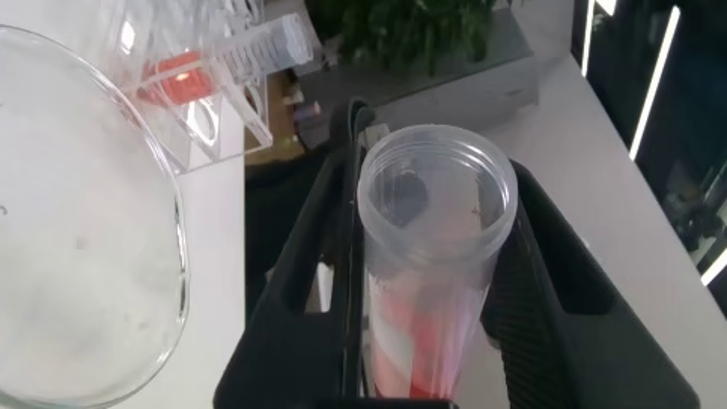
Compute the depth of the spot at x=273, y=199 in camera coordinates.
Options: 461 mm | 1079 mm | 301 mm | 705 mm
705 mm
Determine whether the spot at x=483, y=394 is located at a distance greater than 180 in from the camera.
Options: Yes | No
No
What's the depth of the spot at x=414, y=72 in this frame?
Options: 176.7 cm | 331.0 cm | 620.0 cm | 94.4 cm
331.0 cm
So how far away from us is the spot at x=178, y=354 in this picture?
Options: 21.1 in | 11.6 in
11.6 in
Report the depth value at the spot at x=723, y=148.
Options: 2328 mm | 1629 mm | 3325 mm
3325 mm
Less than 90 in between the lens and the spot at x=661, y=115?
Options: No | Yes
No
